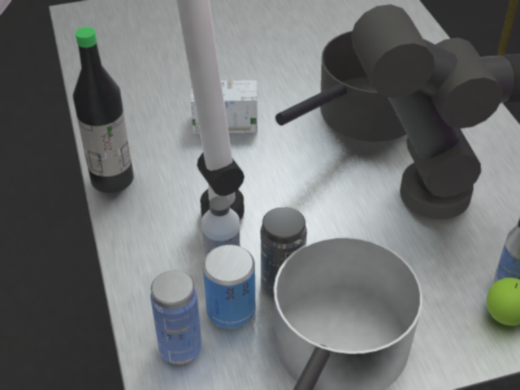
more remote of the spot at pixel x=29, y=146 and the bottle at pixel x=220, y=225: The spot at pixel x=29, y=146
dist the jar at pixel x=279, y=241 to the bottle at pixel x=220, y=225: 0.11 metres
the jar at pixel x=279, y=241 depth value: 1.14 metres
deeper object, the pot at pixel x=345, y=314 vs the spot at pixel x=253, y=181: The spot at pixel x=253, y=181
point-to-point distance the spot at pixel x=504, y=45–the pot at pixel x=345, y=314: 1.90 metres
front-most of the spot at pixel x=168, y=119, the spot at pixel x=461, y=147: The spot at pixel x=461, y=147
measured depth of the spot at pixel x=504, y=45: 2.81 metres
